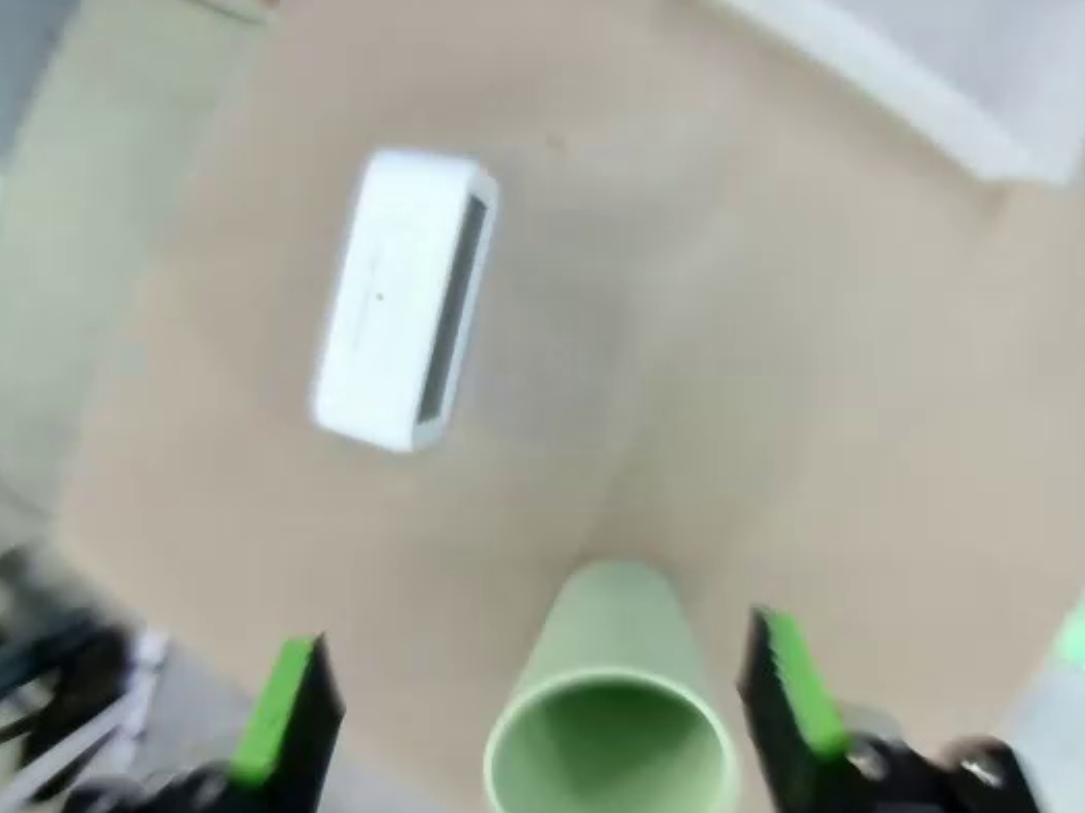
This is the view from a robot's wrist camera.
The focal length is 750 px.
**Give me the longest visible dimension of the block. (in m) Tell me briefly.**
0.132 m or so.

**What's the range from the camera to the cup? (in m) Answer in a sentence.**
The camera is 0.313 m from the cup.

